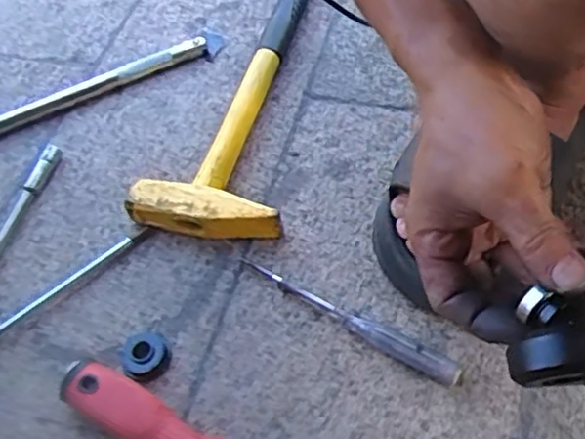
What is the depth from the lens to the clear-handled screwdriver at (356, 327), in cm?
45.1
